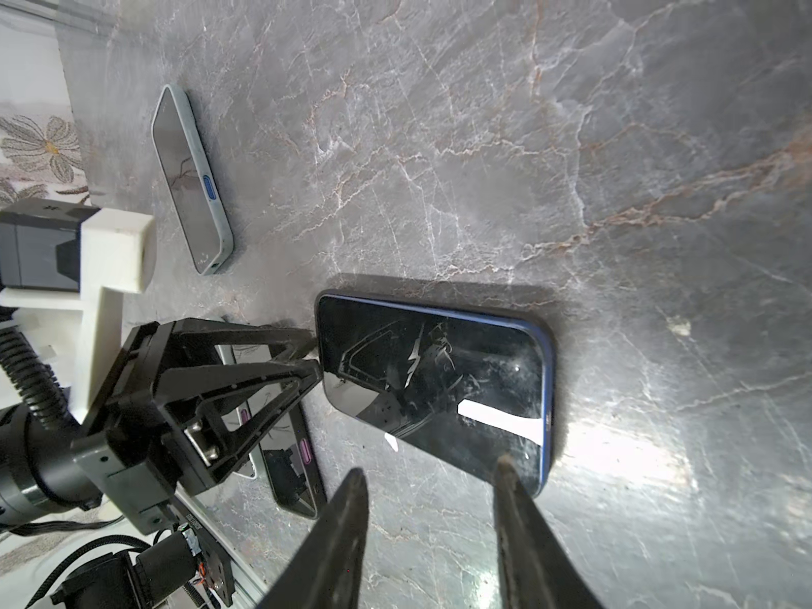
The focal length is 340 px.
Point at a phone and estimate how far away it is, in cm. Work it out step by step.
Pixel: (197, 199)
Edges: (161, 93), (218, 267)
Apparent size = sqrt((218 - 161)**2 + (267 - 93)**2) = 183 px
Real size ~ 15.7 cm
Depth = focal length * real size / apparent size = 340 * 15.7 / 183 = 29.2 cm
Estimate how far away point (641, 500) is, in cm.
13.2
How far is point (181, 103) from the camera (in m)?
0.30
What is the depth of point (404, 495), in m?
0.22
